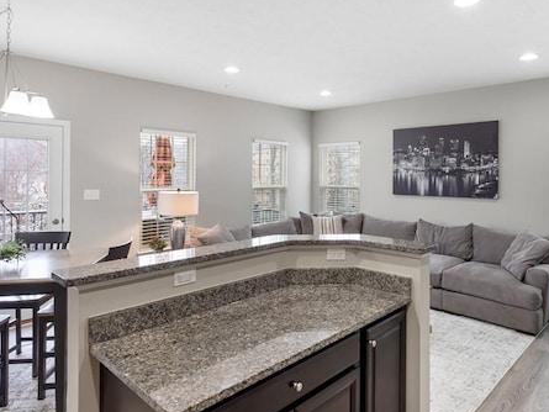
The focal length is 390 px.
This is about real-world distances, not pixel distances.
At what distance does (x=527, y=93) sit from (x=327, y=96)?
102 inches

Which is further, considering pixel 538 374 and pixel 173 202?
pixel 173 202

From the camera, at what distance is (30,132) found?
414 cm

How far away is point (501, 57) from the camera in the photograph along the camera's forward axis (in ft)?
11.7

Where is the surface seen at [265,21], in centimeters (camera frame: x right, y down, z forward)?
(-6, -140, 292)

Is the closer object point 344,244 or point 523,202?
point 344,244

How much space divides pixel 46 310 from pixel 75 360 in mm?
1596

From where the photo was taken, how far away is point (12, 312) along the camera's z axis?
4.18 m

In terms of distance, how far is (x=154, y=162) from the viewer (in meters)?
5.11

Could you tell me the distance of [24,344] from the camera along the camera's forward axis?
3771 mm

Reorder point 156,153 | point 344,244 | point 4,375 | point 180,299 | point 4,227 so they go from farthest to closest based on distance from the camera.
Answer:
point 156,153 > point 4,227 > point 4,375 > point 344,244 > point 180,299

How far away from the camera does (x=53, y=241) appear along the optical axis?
3.71 m

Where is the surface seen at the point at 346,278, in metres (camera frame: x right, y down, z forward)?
(0.41, 0.41, 2.21)

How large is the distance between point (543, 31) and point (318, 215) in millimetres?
3923

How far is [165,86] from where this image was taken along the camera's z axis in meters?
5.08

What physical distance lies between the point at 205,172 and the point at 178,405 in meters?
4.57

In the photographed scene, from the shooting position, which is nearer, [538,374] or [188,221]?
[538,374]

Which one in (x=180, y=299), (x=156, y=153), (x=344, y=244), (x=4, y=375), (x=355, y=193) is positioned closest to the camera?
(x=180, y=299)

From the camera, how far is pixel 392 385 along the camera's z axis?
6.48ft

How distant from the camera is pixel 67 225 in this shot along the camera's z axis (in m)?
4.41

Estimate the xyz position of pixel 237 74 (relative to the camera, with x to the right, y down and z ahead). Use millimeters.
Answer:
(-419, -1529, 4514)

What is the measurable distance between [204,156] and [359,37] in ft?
9.69

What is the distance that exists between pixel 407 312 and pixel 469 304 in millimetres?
2546
